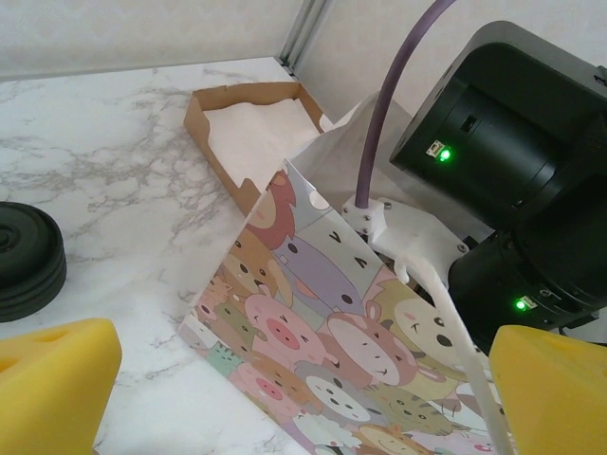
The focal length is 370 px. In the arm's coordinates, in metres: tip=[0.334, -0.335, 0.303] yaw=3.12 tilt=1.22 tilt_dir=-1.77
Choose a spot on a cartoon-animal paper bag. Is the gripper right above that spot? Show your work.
Cartoon-animal paper bag: at (314, 332)
Spot straight below the gripper: below the image
Error right in the image ≈ 0.057 m
Error up in the image ≈ 0.053 m
Image right, in the arm's axes = (cos(yaw), sin(yaw)) = (cos(3.12), sin(3.12)) = (-1.000, 0.022)
Image up, in the arm's axes = (-sin(yaw), cos(yaw)) = (-0.022, -1.000)
Move = error right × image right + error up × image up = 0.057 × (-1.000, 0.022) + 0.053 × (-0.022, -1.000) = (-0.058, -0.052) m
Goal = tip + move = (0.334, -0.335) + (-0.058, -0.052) = (0.276, -0.387) m
Distance to move = √((-0.058)² + (-0.052)²) = 0.078 m
Lined up (within 0.02 m)? 0.078 ≥ 0.02, so no
